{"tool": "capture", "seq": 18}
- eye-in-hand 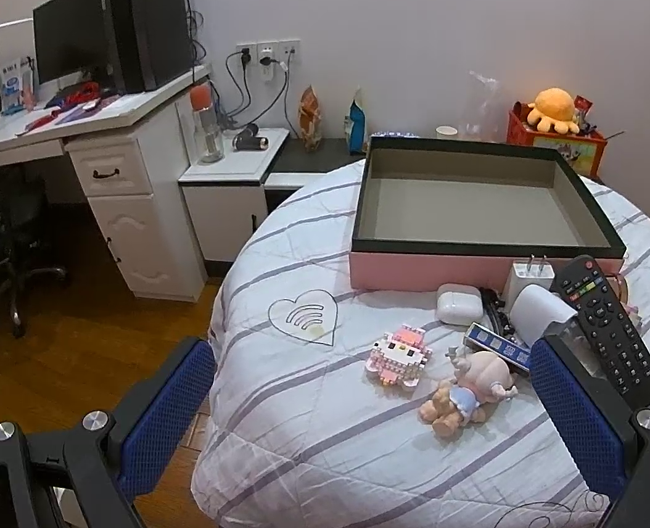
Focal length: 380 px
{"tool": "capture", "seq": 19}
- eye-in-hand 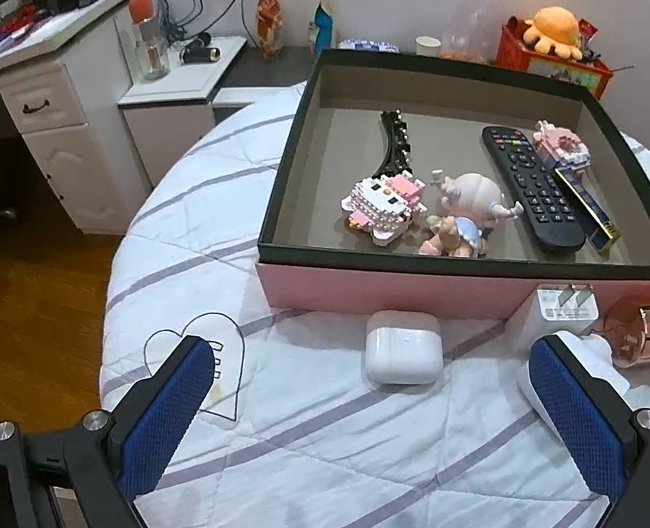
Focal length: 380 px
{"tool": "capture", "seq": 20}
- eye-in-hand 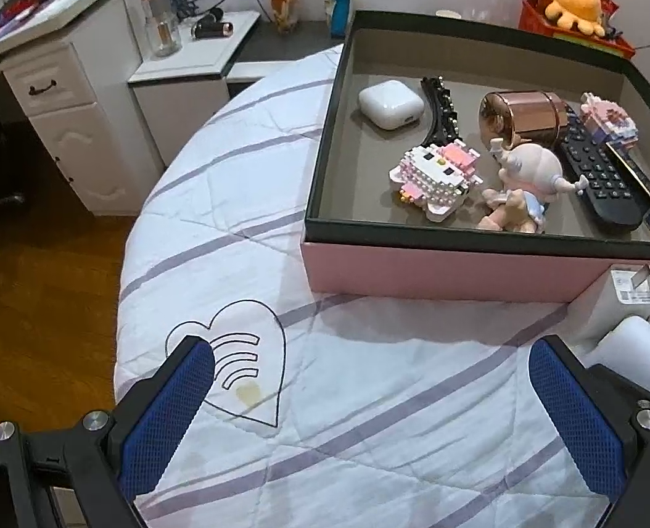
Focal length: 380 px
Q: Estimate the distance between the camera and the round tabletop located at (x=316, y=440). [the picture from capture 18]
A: 10.2 in.
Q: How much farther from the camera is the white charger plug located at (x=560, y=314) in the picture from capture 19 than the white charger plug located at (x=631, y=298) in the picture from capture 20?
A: 1.3 in.
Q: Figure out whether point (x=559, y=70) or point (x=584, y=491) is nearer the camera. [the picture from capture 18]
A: Point (x=584, y=491).
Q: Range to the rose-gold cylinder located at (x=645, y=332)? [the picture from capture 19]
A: 6.5 in.
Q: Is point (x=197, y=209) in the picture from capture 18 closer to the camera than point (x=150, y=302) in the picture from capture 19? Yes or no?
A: No.
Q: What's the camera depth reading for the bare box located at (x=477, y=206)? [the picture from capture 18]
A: 18.0 in.
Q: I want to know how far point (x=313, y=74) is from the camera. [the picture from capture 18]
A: 49.3 in.
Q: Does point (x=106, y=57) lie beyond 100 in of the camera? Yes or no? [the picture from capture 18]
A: No.
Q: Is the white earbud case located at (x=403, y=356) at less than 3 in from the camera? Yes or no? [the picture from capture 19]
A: No.
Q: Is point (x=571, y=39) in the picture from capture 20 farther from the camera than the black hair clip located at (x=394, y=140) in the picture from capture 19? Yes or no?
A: Yes.
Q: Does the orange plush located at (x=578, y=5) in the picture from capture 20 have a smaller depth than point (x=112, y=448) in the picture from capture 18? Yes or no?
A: No.
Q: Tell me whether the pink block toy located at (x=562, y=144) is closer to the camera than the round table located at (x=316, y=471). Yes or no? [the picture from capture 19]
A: No.
